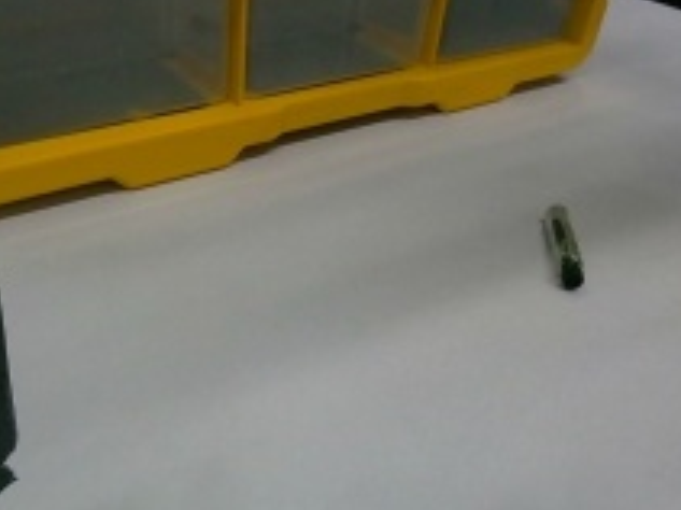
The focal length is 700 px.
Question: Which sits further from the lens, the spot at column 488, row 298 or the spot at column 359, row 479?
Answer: spot at column 488, row 298

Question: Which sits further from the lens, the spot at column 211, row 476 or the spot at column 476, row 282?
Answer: spot at column 476, row 282

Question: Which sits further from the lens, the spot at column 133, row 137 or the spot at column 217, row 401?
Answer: spot at column 133, row 137

